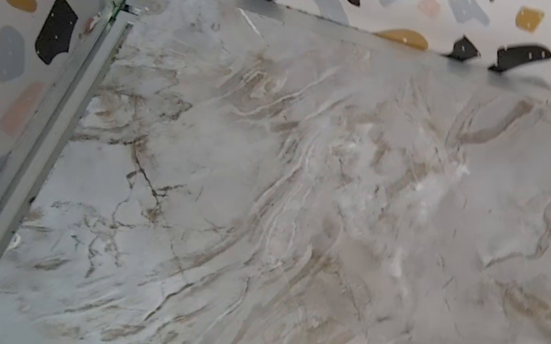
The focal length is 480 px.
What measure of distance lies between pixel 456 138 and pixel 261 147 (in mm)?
161

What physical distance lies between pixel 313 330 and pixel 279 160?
0.435 ft

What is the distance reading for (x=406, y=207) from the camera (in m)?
0.364

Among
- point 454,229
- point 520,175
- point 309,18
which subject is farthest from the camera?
point 309,18

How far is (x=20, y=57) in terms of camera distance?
460 mm

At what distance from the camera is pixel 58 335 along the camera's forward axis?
12.86 inches

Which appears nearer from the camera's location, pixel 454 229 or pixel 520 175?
pixel 454 229

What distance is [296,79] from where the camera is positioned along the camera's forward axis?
433 millimetres

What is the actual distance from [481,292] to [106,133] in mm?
305

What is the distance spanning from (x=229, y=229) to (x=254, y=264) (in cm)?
3.2

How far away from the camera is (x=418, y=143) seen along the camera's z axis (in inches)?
15.57

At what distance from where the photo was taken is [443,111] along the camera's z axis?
0.412 m

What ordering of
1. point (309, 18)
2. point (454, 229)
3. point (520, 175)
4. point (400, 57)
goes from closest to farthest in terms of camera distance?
point (454, 229), point (520, 175), point (400, 57), point (309, 18)

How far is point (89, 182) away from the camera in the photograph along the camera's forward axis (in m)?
0.387

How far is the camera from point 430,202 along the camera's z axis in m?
0.365

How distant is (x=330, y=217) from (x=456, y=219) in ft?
0.320

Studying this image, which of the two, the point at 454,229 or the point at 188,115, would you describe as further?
the point at 188,115

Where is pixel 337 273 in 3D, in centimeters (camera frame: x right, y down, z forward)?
(4.4, 6.9, 33.7)

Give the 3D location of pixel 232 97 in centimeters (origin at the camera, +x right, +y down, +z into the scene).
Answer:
(-3.1, -5.1, 42.5)

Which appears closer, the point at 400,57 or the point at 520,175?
the point at 520,175

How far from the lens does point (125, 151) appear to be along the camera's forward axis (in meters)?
0.400

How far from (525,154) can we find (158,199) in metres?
0.295

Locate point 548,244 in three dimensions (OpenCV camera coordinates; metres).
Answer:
(0.212, 0.050, 0.341)
